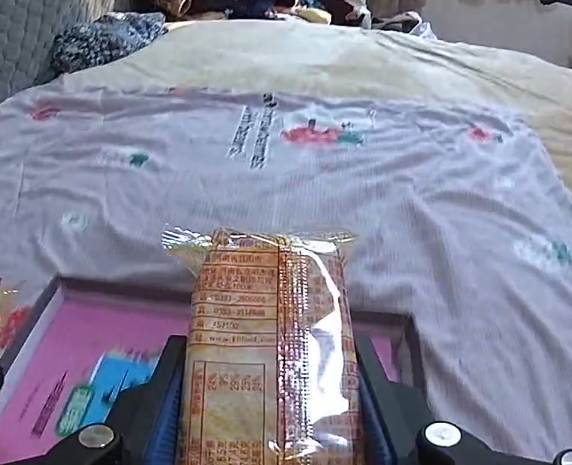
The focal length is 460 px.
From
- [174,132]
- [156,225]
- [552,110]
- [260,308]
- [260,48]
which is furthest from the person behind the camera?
[260,48]

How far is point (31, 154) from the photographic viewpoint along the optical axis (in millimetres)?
585

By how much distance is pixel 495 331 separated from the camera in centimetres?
36.6

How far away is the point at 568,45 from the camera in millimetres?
2266

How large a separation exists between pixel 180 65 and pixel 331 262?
0.997 m

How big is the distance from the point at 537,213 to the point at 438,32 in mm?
2244

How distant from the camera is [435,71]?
1.037 meters

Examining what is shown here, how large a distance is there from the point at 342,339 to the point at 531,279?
392mm

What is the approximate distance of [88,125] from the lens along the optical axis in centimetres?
66.1

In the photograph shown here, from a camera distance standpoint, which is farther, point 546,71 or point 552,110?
point 546,71

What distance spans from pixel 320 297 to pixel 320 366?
1.8cm

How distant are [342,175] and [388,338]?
0.832 ft

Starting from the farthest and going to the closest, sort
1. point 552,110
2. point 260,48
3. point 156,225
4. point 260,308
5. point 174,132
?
point 260,48 → point 552,110 → point 174,132 → point 156,225 → point 260,308

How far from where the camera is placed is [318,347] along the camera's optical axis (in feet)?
0.329

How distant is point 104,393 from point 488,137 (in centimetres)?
65.4

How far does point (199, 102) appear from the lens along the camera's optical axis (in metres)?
0.741

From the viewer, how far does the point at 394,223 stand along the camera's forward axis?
1.546 ft

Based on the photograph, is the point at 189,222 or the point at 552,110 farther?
the point at 552,110

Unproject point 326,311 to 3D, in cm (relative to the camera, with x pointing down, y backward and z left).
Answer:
(1.8, -10.7, -0.9)

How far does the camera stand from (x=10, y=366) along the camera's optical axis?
29.9cm

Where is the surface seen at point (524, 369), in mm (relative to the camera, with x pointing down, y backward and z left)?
(112, -331, -196)

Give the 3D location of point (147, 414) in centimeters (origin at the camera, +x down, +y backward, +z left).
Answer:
(3.4, -8.0, 2.6)
